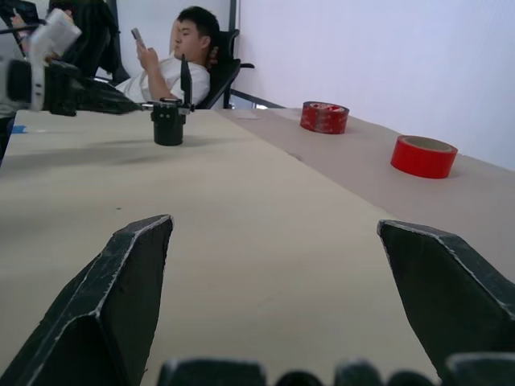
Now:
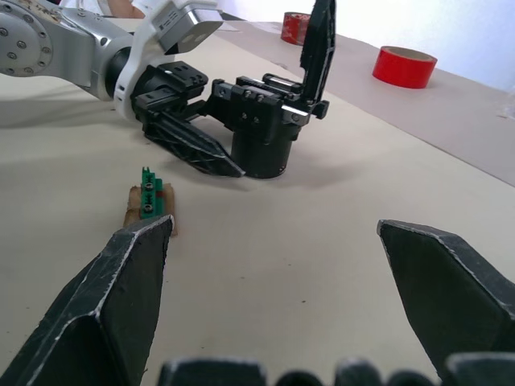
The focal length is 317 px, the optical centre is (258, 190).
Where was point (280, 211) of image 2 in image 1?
[265, 346]
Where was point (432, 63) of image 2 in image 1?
[453, 154]
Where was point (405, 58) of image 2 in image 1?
[422, 149]
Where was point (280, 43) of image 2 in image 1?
[298, 130]
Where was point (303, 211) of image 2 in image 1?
[292, 347]
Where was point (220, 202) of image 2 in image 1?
[200, 331]
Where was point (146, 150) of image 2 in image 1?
hidden
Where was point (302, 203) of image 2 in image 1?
[293, 334]
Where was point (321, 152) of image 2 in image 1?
[324, 262]
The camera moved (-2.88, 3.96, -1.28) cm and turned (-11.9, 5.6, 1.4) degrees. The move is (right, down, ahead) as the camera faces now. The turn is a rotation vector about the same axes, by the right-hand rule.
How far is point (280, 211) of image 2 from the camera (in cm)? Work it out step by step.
In image 1: (265, 346)
Lens distortion: small
With the camera's turn undone = (265, 346) rotated by (11.9, -5.6, -1.4) degrees = (237, 271)
Parallax in y = 271 - 211 = 60 px
Pixels from centre = 271 - 190 = 81 px
Depth = (focal length * move down - pixels from centre * move ahead) / parallax = (317 * 3.96 - 81 * (-1.28)) / 60 = (1255.32 - (-103.68)) / 60 = 1359 / 60 = 22.6 cm
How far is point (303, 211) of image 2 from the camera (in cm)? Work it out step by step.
In image 1: (292, 347)
Lens distortion: small
With the camera's turn undone = (292, 347) rotated by (11.9, -5.6, -1.4) degrees = (262, 271)
Parallax in y = 271 - 211 = 60 px
Pixels from centre = 271 - 190 = 81 px
Depth = (focal length * move down - pixels from centre * move ahead) / parallax = (317 * 3.96 - 81 * (-1.28)) / 60 = (1255.32 - (-103.68)) / 60 = 1359 / 60 = 22.6 cm
